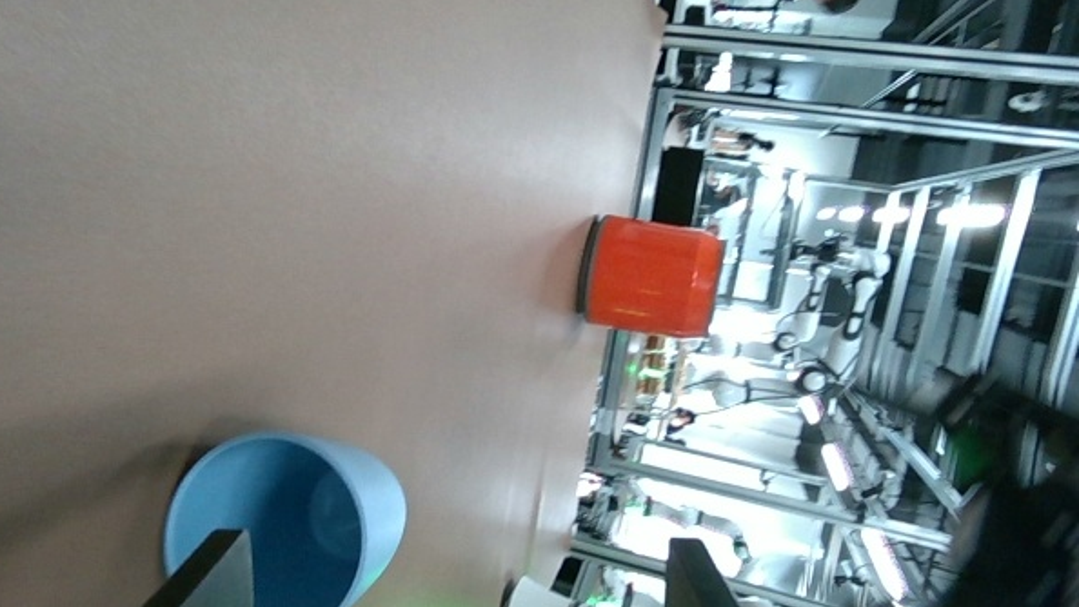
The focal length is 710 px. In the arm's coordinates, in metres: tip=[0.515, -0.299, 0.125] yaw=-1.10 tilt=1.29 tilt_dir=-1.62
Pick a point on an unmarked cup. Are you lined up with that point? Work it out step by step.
Unmarked cup: at (318, 502)
Going straight down, the gripper lands at: (20, 451)
Error right in the image ~ 0.104 m
Error up in the image ~ -0.130 m
Image right, in the arm's axes = (cos(yaw), sin(yaw)) = (cos(-1.10), sin(-1.10)) = (0.454, -0.891)
Image up, in the arm's axes = (-sin(yaw), cos(yaw)) = (0.891, 0.454)
Move = error right * image right + error up * image up = 0.104 * (0.454, -0.891) + (-0.130) * (0.891, 0.454) = (-0.069, -0.152) m
New position = tip + move = (0.515, -0.299) + (-0.069, -0.152) = (0.446, -0.451) m
Length of the move = sqrt((-0.069)**2 + (-0.152)**2) = 0.167 m
Lined up (within 0.02 m)? 0.167 >= 0.02, so no
